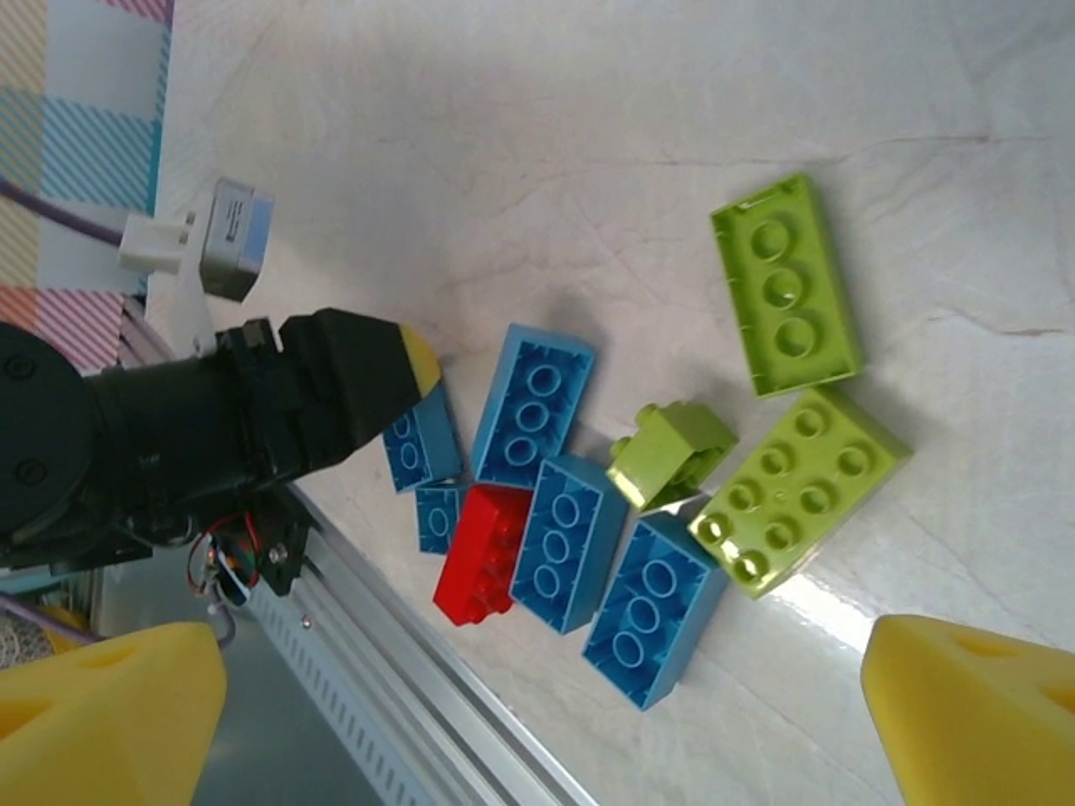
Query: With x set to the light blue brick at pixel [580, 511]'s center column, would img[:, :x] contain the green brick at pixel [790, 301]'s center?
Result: No
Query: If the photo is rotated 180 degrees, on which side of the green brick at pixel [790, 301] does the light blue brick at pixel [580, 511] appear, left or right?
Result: Right
